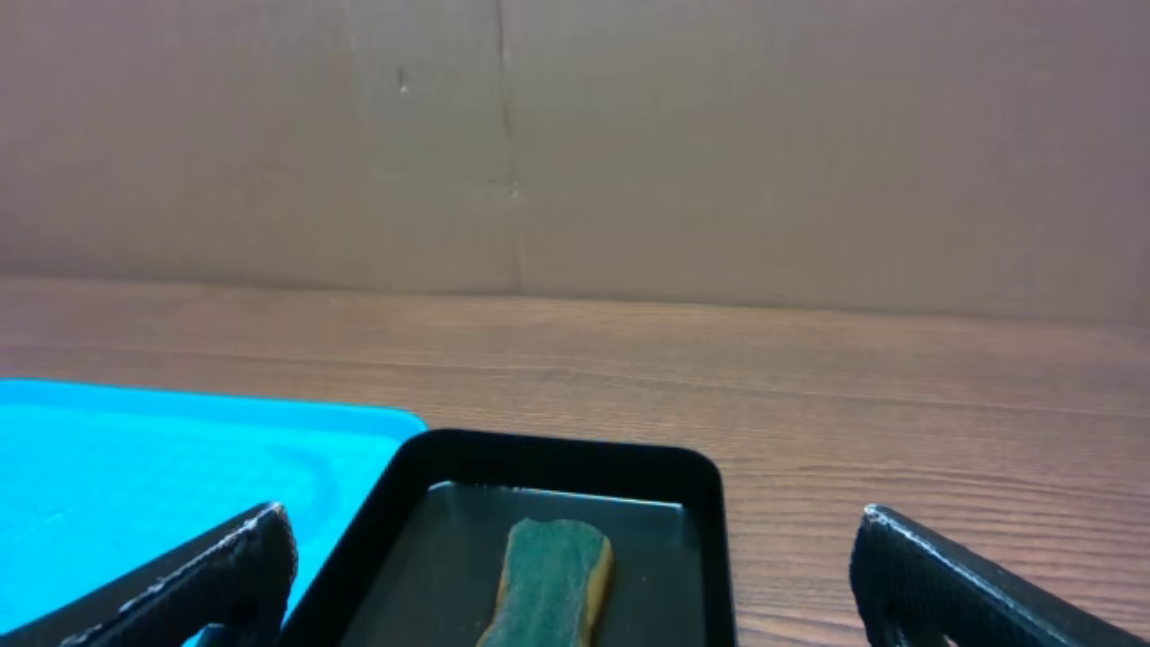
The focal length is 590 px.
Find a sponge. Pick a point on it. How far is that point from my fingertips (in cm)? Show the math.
Where the fingertips would meet: pixel (568, 535), depth ≈ 9.5 cm
Sponge: pixel (557, 559), depth ≈ 27.8 cm
Ahead = object depth − fingertip depth = 27.8 − 9.5 = 18.3 cm
Right of the fingertips ≈ -0.5 cm
Down from the fingertips ≈ 7.9 cm
Distance = √(ahead² + right² + down²) = √(18.3² + (-0.5)² + 7.9²) = 19.9 cm
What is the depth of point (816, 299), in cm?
61.9
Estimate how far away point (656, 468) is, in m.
0.341
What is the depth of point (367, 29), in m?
0.561
